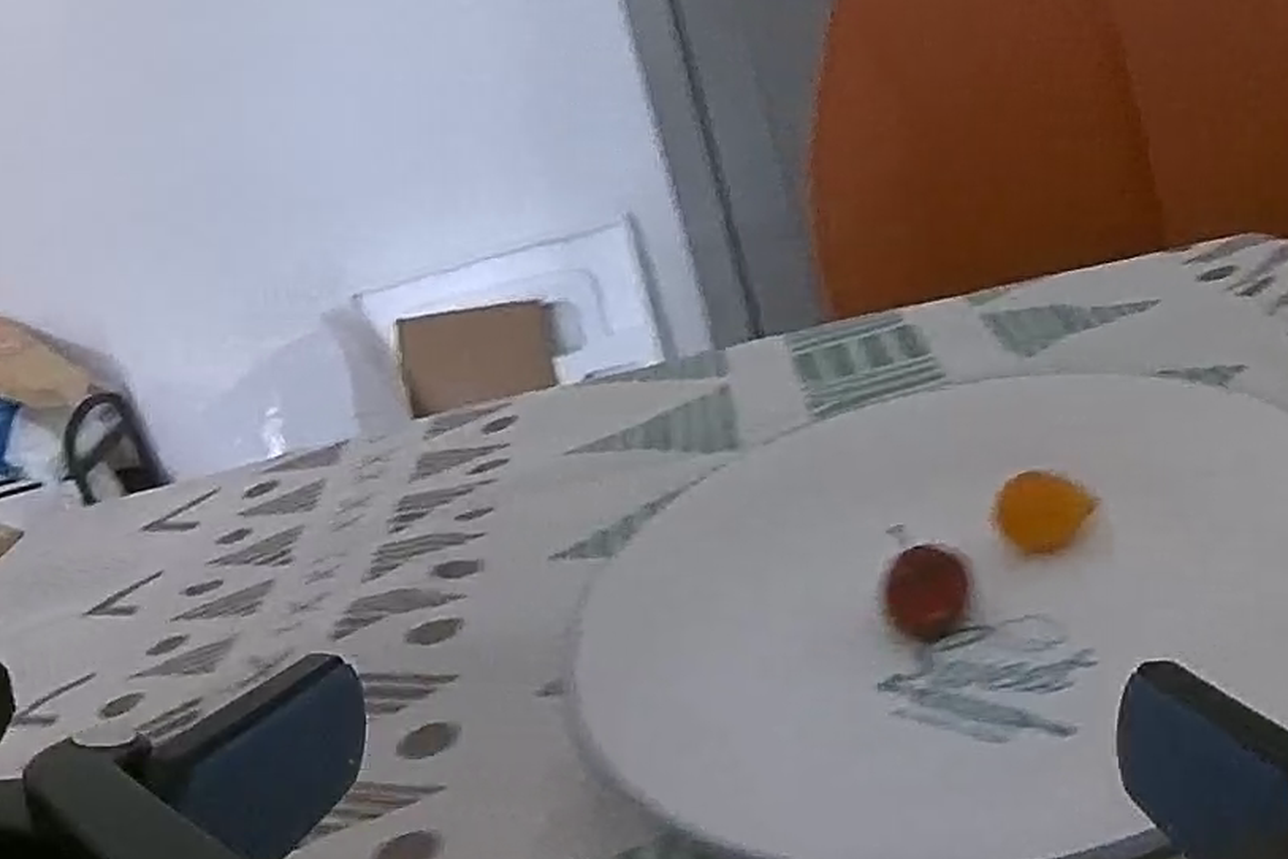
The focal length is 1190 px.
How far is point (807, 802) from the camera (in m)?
0.261
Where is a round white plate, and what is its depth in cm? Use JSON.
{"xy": [748, 691], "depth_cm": 30.4}
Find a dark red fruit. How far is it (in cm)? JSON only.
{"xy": [924, 584], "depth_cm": 31.5}
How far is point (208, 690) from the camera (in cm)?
37.1
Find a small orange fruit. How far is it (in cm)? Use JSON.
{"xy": [1038, 512], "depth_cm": 32.9}
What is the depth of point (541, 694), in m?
0.340
